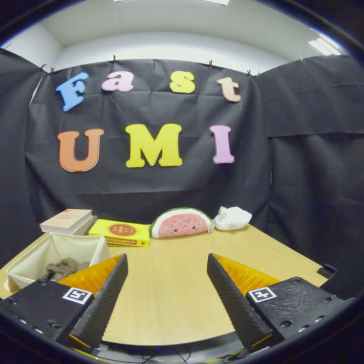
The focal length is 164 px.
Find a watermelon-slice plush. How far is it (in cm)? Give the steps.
Location: (180, 223)
Endpoints: (152, 225), (210, 219)
Span in the image = sqrt((210 - 152)^2 + (225 - 219)^2) = 58 px
Actual span: about 28.4 cm
Distance from the camera = focal length * actual span / span in the image = 164 * 28.4 / 58 = 80.3 cm
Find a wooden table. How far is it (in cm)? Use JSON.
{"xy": [167, 303], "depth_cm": 30.8}
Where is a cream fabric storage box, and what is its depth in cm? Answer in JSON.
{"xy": [56, 255], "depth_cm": 37.4}
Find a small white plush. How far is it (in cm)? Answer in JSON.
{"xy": [232, 218], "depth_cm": 76.1}
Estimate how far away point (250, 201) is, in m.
1.109
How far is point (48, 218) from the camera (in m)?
0.901
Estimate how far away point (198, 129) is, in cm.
105.2
